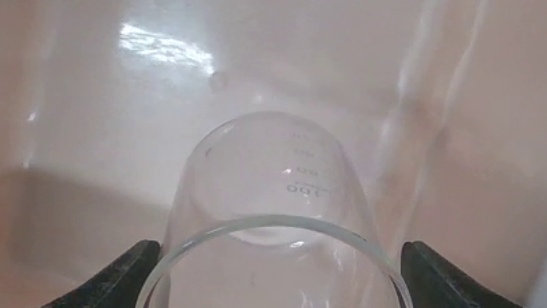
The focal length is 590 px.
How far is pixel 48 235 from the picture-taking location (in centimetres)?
28.0

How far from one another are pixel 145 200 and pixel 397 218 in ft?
0.378

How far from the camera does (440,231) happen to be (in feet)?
0.864

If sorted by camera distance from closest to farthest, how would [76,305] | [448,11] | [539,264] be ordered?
[76,305] → [448,11] → [539,264]

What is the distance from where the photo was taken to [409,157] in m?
0.257

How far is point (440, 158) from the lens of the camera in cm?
25.6

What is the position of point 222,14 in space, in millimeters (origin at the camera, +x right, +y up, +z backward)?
(-21, 58, -252)

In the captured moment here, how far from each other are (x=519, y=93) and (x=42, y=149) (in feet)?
0.699

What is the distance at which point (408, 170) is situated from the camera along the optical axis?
258 mm

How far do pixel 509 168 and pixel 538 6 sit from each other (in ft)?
0.225

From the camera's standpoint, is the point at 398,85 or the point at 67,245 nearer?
the point at 398,85

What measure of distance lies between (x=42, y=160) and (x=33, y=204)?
2.3 centimetres

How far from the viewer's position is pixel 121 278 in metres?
0.112

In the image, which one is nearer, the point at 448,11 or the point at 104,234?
the point at 448,11

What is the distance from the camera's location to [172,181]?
269mm

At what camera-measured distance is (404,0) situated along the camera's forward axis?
0.243 metres

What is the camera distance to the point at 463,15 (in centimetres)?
24.2

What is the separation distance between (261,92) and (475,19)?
94mm

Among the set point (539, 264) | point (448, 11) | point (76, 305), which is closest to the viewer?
point (76, 305)

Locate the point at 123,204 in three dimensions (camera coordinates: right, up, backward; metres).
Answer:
(-0.069, -0.024, -0.273)

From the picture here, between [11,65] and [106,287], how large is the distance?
0.626 feet

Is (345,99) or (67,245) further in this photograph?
(67,245)

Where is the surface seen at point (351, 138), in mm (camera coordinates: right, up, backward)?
(34, 6, -257)
